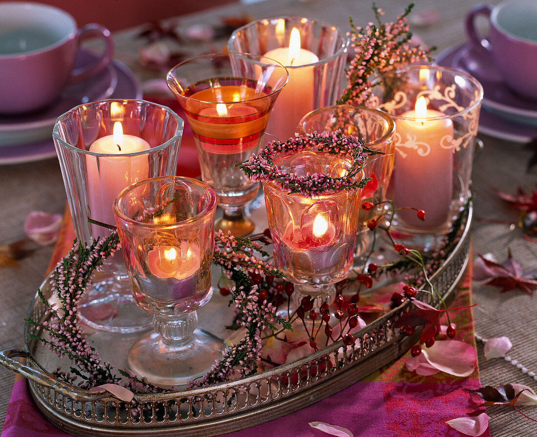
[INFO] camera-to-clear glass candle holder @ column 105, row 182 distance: 22.0 in
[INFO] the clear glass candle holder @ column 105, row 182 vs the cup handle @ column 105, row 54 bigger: The clear glass candle holder
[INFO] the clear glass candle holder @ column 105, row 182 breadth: 2.8 in
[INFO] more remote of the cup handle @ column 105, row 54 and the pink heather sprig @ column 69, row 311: The cup handle
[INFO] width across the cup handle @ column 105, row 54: 1.2 in
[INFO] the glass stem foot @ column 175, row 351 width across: 2.3 in
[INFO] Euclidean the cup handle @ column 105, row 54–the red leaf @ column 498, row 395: 18.6 in
